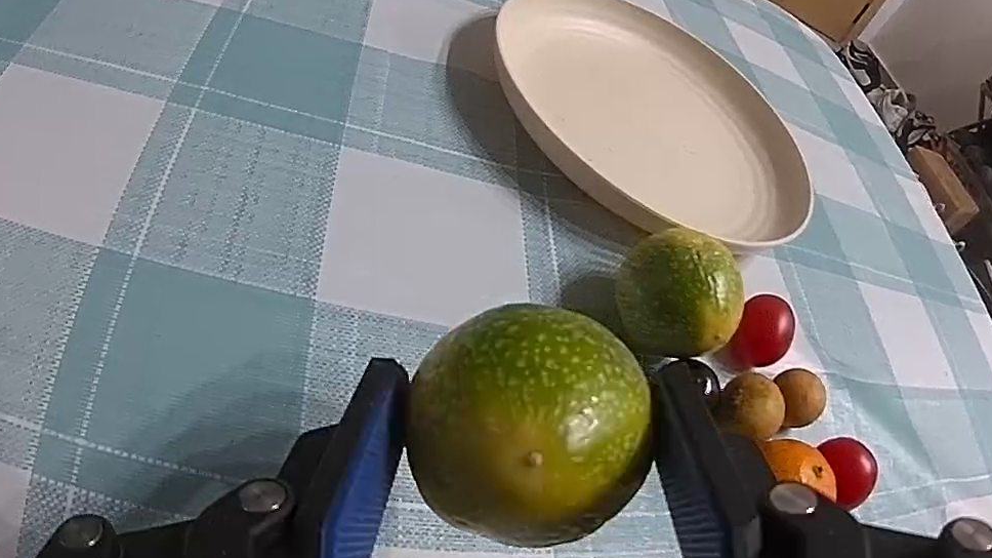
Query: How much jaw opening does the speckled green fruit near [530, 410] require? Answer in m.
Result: 0.043m.
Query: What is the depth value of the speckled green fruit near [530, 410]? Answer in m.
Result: 0.101m.
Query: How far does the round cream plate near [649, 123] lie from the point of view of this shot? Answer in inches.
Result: 13.5in.
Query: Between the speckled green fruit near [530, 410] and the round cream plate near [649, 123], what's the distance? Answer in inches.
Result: 10.4in.
